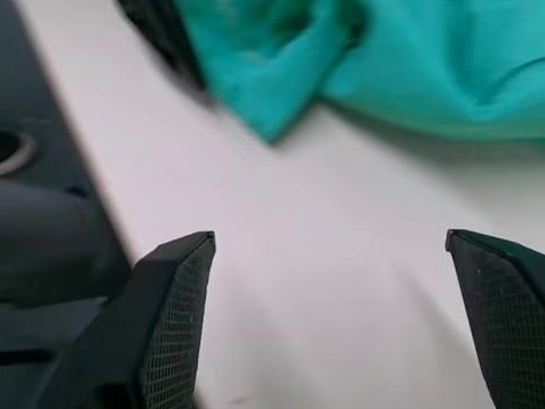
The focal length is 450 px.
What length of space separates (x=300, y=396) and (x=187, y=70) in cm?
13.1

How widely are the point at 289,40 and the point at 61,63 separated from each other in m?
0.104

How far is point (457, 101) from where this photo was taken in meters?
0.146

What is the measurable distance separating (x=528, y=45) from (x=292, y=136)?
0.092 m

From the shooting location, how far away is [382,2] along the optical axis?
162 millimetres

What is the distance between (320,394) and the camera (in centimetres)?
14.4

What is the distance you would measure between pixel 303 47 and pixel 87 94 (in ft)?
0.315

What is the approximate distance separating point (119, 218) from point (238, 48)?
85mm

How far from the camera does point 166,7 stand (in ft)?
0.603

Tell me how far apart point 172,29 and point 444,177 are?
0.123m

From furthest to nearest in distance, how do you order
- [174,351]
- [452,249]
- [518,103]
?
[518,103] > [452,249] > [174,351]

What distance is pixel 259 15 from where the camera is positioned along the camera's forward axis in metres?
0.191

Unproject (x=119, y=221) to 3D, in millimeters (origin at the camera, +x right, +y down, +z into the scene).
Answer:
(-59, 7, 177)

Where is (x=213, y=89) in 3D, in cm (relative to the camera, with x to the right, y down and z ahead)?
(-2.5, -4.8, 19.1)

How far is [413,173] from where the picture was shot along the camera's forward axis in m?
0.177

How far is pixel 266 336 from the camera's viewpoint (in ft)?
0.498

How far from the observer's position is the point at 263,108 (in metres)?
0.179

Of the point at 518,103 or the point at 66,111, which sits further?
the point at 66,111

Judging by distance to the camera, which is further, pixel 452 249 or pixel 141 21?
pixel 141 21

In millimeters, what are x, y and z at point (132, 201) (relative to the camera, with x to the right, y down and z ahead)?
(-55, -1, 179)

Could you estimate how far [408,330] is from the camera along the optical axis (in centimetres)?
14.9

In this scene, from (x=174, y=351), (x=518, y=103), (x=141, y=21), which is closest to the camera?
(x=174, y=351)

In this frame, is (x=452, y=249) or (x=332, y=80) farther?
(x=332, y=80)
